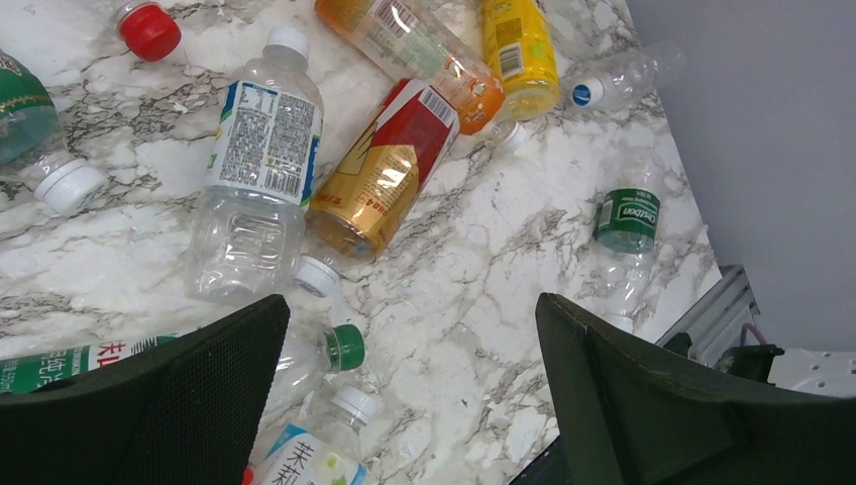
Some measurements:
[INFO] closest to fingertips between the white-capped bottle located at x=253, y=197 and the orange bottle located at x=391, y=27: The white-capped bottle
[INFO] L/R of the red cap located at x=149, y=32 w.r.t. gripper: Left
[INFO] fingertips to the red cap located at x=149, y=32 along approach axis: 190 millimeters
